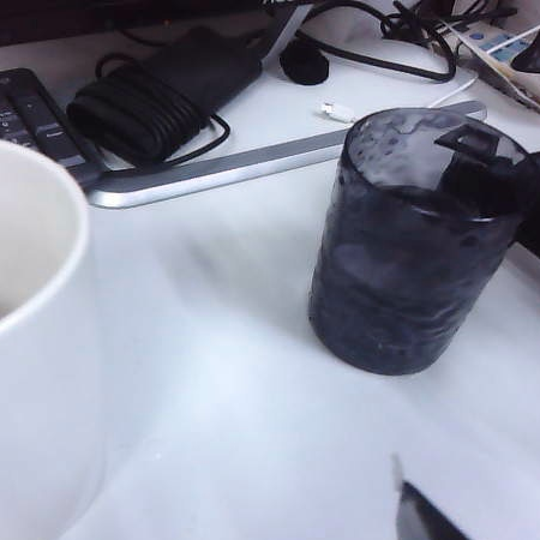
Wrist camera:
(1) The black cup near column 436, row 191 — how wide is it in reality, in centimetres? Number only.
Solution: 6.7
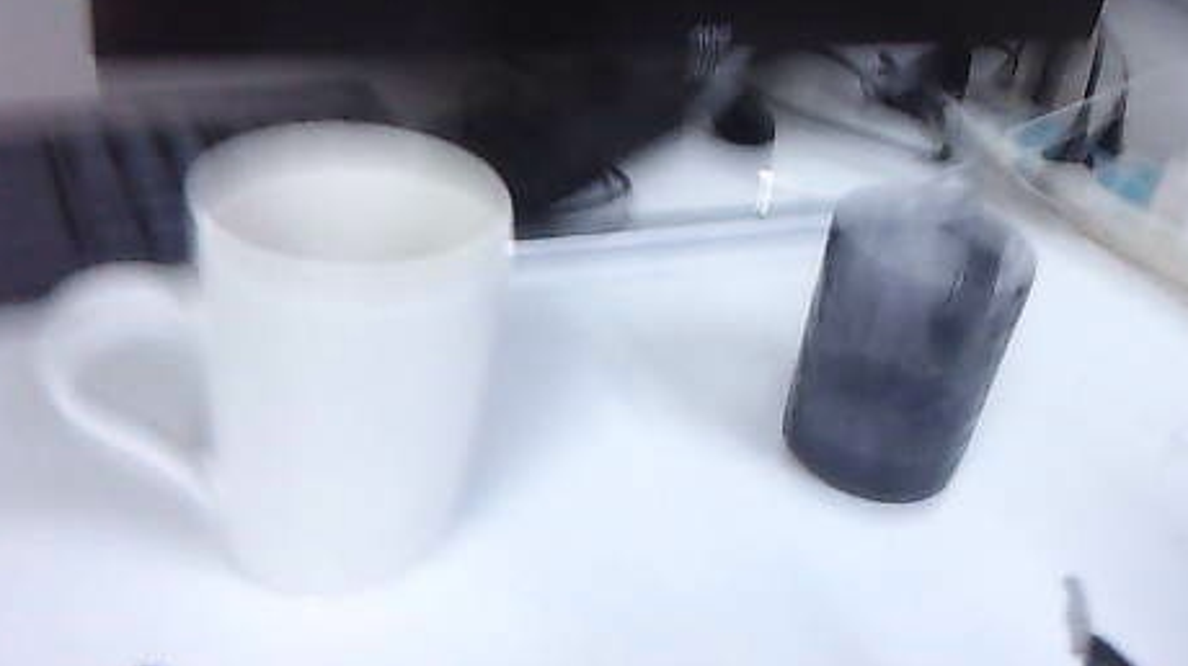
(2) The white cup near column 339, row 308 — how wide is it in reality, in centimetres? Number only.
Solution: 12.6
